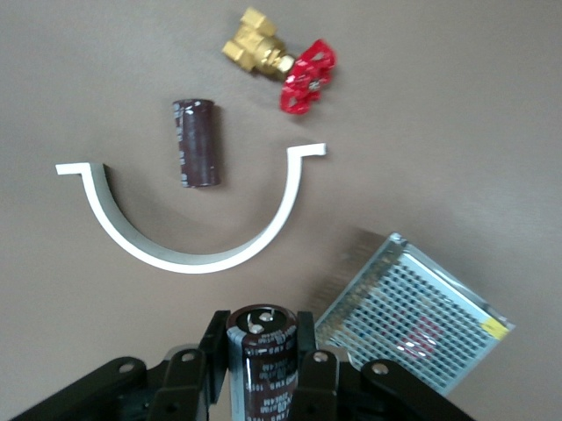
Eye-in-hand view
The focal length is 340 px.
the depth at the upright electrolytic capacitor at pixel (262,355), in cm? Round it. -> 13
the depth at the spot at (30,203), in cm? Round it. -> 28
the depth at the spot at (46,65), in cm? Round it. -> 26
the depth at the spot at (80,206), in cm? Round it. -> 28
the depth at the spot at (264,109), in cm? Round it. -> 26
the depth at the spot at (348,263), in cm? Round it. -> 28
